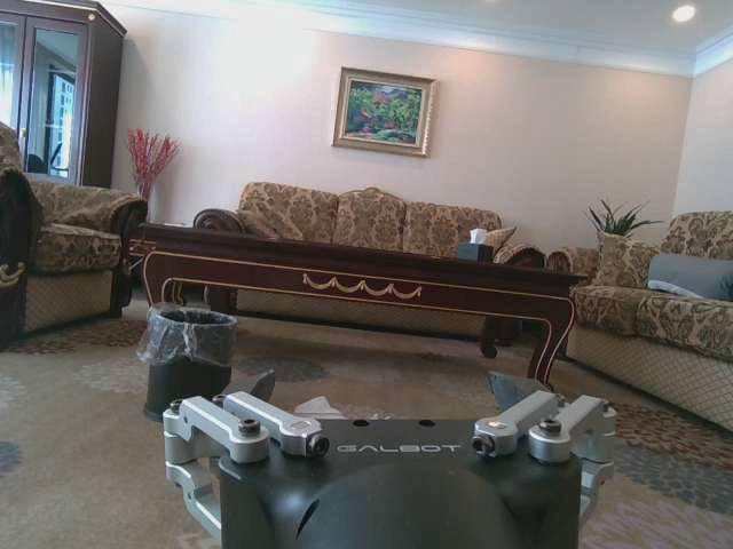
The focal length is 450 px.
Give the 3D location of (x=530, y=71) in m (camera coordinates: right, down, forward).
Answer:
(1.443, -1.750, 3.781)

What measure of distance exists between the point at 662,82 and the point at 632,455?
3.823m

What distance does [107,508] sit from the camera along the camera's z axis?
767 mm

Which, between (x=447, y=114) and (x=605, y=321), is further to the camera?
(x=447, y=114)

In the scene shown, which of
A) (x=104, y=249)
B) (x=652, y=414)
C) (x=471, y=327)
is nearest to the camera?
(x=652, y=414)

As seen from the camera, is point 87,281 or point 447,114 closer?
point 87,281

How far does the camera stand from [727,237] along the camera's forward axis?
2291 millimetres

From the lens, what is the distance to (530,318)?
1.753 m

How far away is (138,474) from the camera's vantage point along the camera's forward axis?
2.909 feet

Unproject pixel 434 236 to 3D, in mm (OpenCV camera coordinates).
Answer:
(571, -319, 3475)

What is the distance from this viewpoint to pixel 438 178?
3.806 meters

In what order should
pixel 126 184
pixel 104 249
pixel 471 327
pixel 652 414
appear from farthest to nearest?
pixel 126 184 → pixel 471 327 → pixel 104 249 → pixel 652 414

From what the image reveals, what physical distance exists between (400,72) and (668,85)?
7.602ft

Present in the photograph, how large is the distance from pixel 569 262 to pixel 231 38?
3170 millimetres

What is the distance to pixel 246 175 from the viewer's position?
3766 mm

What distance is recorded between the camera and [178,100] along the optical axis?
3714mm

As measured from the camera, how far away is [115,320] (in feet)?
7.569

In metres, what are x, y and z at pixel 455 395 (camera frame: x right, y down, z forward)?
(0.357, 0.446, 1.695)

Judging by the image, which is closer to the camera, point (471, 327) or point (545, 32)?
point (471, 327)

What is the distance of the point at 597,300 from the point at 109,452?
2.131 meters

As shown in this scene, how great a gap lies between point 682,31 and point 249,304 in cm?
396.3

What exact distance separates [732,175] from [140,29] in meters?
4.790

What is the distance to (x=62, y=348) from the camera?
1.703 m
